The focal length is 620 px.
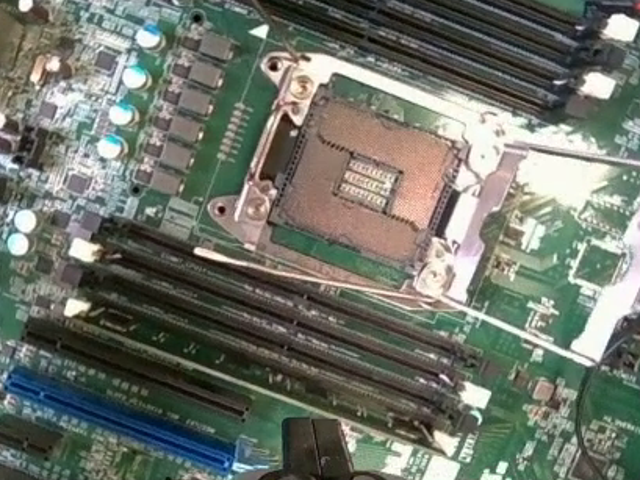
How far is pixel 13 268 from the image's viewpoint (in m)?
0.224

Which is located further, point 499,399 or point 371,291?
point 499,399

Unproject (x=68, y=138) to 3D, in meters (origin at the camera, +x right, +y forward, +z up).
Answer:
(-0.094, 0.223, 0.038)

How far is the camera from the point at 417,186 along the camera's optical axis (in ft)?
0.757

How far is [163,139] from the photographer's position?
0.735 feet

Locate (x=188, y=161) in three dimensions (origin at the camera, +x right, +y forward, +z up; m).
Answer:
(-0.048, 0.220, 0.028)

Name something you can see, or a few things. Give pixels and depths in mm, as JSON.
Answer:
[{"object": "bare CPU socket", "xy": [357, 179], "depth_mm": 230}]

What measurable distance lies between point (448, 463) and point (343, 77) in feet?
0.499

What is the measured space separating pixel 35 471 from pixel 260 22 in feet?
0.632

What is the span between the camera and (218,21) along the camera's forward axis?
22.4 cm

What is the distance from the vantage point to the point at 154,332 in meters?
0.226

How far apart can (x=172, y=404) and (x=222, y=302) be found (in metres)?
0.045

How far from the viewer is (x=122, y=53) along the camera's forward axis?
8.75 inches

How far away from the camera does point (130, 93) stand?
0.731 ft

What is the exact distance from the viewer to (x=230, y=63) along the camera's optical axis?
0.738ft

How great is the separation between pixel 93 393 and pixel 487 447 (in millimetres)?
153
